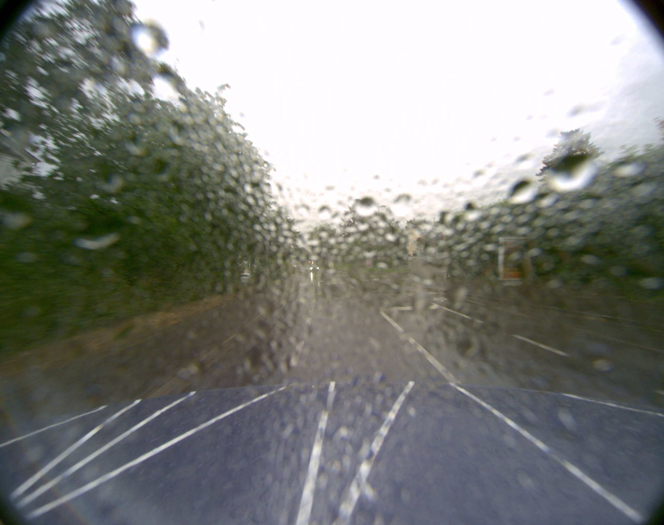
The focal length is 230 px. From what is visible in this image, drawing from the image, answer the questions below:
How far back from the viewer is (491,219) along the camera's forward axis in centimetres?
1191

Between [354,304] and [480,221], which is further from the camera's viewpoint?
[480,221]

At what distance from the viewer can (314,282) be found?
19813 millimetres

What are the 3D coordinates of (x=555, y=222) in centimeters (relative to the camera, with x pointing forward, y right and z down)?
(880, 839, -160)

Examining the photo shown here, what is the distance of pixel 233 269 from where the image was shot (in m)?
9.47

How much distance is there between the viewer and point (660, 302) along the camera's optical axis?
19.6 feet

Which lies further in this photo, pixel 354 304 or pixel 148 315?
pixel 354 304

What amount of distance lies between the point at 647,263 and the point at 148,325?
13.0m

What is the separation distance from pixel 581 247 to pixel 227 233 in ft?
41.7

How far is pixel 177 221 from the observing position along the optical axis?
6.54 m

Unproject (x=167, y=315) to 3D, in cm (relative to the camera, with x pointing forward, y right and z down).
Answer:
(626, -446, 135)

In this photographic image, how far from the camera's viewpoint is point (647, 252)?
678 centimetres

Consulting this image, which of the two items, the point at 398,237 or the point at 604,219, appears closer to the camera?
the point at 604,219

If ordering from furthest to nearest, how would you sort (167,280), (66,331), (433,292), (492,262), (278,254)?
1. (278,254)
2. (492,262)
3. (433,292)
4. (167,280)
5. (66,331)

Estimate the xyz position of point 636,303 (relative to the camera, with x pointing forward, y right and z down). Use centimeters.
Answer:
(631, 819, 105)

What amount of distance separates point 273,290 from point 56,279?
32.4 feet

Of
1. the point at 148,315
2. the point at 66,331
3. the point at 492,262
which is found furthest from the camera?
the point at 492,262

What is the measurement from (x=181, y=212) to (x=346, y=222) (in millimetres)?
73200

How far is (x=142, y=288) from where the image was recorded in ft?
18.5

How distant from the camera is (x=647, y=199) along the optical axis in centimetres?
625

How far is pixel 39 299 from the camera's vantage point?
372 centimetres

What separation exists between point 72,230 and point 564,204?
13.5 metres

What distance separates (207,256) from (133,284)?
314cm
